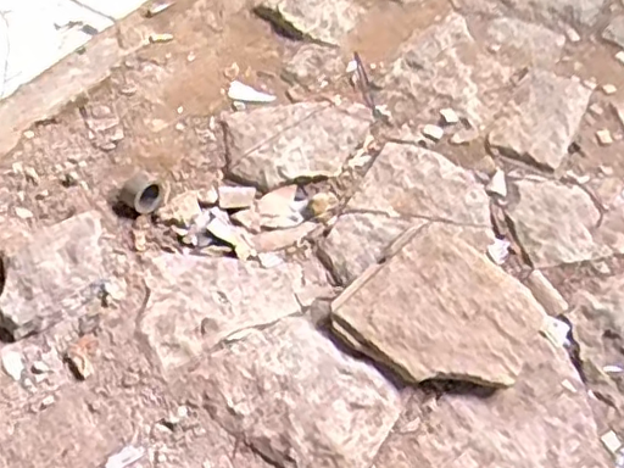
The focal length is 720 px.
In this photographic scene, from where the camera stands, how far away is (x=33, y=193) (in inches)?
33.25

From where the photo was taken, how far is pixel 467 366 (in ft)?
2.330

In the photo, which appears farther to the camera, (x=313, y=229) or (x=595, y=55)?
(x=595, y=55)

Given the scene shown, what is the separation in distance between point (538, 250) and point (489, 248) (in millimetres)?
55

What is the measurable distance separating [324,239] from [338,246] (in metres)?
0.020

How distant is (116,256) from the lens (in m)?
0.792

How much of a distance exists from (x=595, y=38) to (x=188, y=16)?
576 millimetres

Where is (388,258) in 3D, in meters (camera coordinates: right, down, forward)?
(0.083, 0.027, 0.788)

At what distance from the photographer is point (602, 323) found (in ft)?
2.530

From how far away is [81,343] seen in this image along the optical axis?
0.722 metres

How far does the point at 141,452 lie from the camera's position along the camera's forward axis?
2.193 ft

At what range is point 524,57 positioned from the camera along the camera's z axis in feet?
3.242

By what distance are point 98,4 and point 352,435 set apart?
28.48 inches

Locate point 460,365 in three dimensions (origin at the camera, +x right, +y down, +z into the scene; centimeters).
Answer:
(14.6, 12.9, 71.1)

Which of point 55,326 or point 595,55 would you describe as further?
point 595,55

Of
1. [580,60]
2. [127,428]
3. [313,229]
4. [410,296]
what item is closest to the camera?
[127,428]

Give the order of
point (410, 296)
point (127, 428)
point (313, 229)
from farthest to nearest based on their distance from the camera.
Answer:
point (313, 229) > point (410, 296) > point (127, 428)

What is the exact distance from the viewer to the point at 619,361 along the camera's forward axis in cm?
74.5

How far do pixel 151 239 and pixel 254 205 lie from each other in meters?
0.127

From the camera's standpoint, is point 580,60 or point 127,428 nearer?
point 127,428

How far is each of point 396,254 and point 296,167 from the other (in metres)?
0.174

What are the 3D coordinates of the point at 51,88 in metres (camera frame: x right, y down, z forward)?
(-0.338, -0.189, 0.938)

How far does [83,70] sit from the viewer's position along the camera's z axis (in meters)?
0.961
